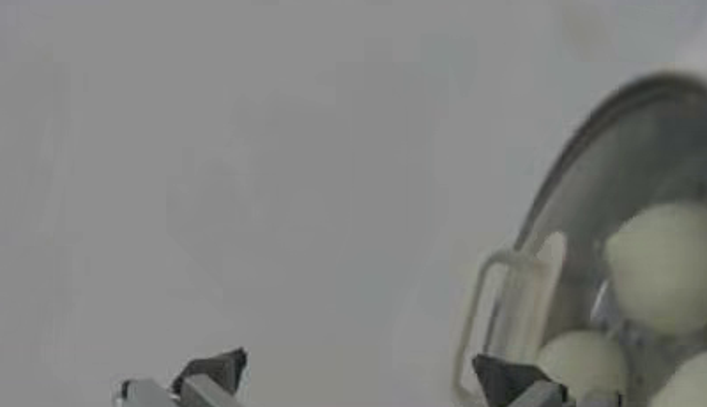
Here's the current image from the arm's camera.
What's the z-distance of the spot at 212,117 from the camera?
~64.2 centimetres
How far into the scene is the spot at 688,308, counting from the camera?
~34.7 centimetres
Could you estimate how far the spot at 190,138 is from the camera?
~64.0 centimetres
